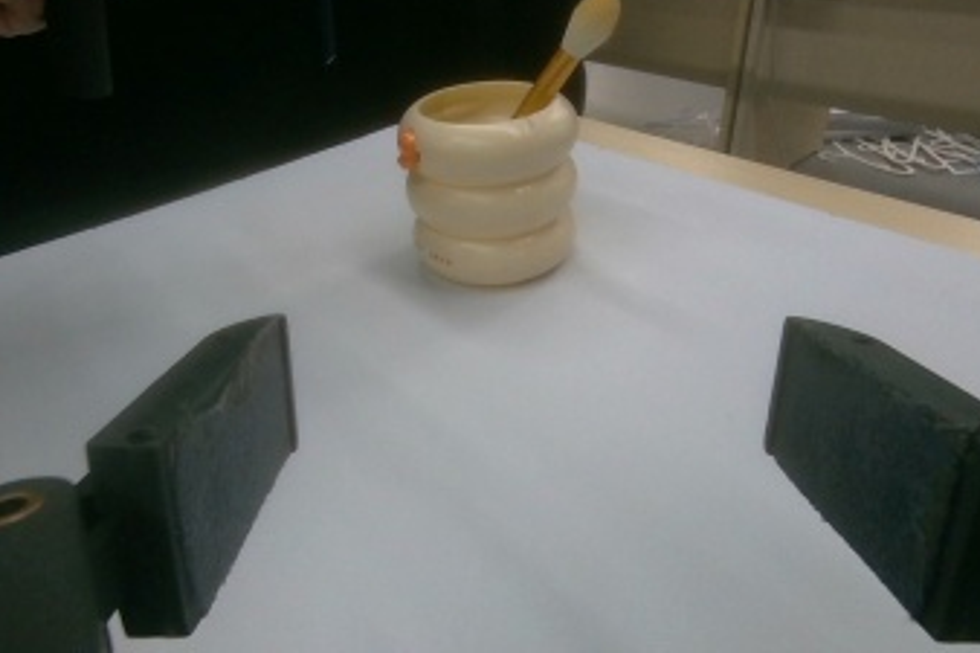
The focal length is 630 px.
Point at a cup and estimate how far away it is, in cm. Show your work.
Pixel: (491, 187)
Opposite edges: (407, 182), (575, 182)
Size in the image = 575 - 407 = 168 px
Real size ≈ 9.6 cm
Distance from the camera = focal length · real size / size in the image = 630 · 9.6 / 168 = 36.0 cm
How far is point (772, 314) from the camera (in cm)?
33.8
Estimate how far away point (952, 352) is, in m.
0.304
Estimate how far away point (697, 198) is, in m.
0.456
